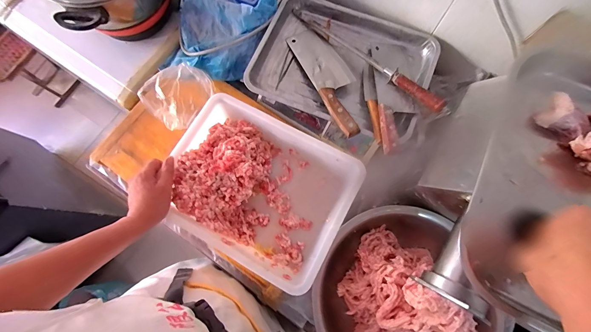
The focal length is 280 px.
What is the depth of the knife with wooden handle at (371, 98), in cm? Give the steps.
Opposite edges: (367, 63), (377, 143)
Real size ≈ 18.1 cm
Apparent size = √((377 - 367)² + (143 - 63)²) = 81 px
Distance from the camera = focal length × real size / apparent size = 280 × 18.1 / 81 = 62.6 cm
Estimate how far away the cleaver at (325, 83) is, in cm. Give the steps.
Opposite edges: (299, 32), (359, 131)
Real size ≈ 26.6 cm
Apparent size = √((359 - 299)² + (131 - 32)²) = 116 px
Distance from the camera = focal length × real size / apparent size = 280 × 26.6 / 116 = 64.2 cm
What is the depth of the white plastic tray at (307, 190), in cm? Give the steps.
Opposite edges: (172, 150), (337, 232)
Real size ≈ 41.0 cm
Apparent size = √((337 - 172)² + (232 - 150)²) = 184 px
Distance from the camera = focal length × real size / apparent size = 280 × 41.0 / 184 = 62.4 cm
